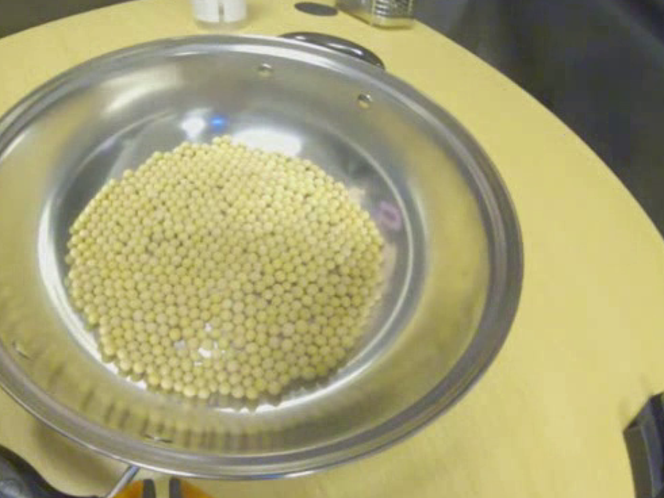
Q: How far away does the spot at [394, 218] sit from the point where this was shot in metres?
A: 0.246 meters
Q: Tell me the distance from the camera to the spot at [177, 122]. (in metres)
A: 0.245 meters
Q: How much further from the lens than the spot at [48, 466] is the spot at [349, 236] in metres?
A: 0.096 meters
